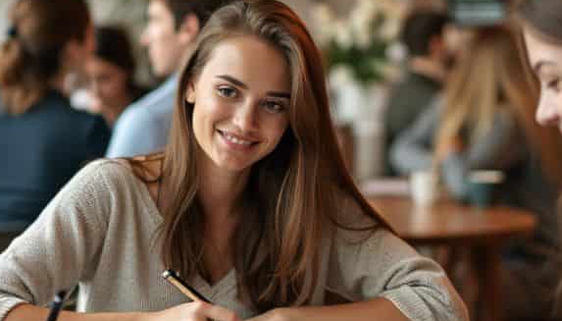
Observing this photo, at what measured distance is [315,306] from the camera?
197cm

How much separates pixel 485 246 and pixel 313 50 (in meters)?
2.23

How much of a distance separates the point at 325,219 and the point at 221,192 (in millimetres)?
180

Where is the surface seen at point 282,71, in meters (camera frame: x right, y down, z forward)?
(0.00, -0.14, 2.06)

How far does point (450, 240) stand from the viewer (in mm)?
3722

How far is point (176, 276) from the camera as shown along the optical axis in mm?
1793

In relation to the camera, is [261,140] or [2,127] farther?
[2,127]

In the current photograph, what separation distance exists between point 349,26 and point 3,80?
2.74 metres

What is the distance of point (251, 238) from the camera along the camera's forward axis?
82.1 inches

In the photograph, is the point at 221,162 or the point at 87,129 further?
the point at 87,129

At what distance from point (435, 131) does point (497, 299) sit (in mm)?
1040

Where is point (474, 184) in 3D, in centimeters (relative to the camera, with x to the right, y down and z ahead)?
(65, 8, 433)

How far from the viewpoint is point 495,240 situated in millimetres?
3883

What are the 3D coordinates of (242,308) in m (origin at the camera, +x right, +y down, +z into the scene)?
(-0.06, 0.24, 2.02)

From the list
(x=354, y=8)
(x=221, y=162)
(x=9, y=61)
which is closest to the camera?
(x=221, y=162)

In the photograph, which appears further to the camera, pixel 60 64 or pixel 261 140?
pixel 60 64

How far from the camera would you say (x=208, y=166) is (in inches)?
83.1

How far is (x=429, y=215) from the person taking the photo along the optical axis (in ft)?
13.6

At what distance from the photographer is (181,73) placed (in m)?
2.14

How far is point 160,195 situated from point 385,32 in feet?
12.9

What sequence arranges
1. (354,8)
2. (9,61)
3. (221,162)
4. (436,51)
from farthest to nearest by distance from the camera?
(354,8) → (436,51) → (9,61) → (221,162)

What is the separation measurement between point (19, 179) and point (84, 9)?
534 millimetres

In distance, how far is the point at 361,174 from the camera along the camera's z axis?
19.8 ft
